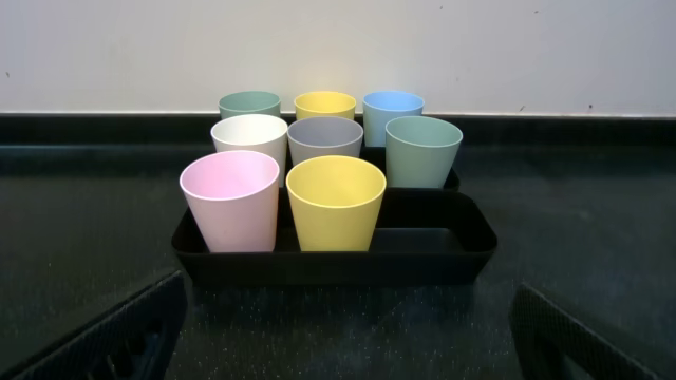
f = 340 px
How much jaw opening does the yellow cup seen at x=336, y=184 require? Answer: 66mm
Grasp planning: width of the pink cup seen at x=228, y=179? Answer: 65mm
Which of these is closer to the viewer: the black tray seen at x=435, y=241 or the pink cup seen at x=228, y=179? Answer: the pink cup
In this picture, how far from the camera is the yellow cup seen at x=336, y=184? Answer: 296mm
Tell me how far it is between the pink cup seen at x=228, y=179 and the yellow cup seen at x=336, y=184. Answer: 92mm
